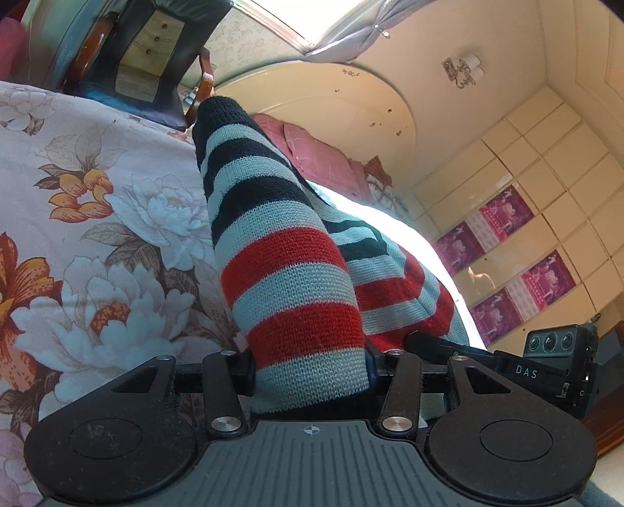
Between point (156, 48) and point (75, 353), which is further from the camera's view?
point (156, 48)

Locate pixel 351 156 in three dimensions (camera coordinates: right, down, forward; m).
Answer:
(0.321, -0.887, 2.129)

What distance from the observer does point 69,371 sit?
124 millimetres

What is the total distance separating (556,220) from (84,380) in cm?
315.7

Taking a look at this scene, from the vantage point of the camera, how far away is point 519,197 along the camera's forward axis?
7.443 feet

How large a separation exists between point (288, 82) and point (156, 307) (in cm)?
161.1

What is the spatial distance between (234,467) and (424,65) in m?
2.22

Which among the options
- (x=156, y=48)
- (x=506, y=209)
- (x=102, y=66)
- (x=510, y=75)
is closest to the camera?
(x=102, y=66)

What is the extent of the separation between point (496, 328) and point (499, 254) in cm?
72.1

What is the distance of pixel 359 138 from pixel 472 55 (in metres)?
1.13

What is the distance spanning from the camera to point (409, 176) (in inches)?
103.83

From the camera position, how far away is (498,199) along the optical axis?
2.41 m

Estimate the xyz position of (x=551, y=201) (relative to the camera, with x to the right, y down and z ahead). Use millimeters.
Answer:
(2312, -686, 2052)

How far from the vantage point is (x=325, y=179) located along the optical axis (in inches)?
64.35

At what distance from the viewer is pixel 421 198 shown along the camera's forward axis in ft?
9.39

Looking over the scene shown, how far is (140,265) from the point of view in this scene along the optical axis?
0.654 feet

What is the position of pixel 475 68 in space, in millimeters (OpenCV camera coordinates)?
(1217, -1495, 1515)

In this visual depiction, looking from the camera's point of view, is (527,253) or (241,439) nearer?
(241,439)

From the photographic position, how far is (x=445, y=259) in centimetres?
273.8

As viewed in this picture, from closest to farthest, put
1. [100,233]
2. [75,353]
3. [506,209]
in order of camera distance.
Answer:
1. [75,353]
2. [100,233]
3. [506,209]

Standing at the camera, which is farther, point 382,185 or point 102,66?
point 382,185

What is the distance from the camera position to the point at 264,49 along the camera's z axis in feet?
3.95

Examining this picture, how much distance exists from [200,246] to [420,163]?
107.59 inches
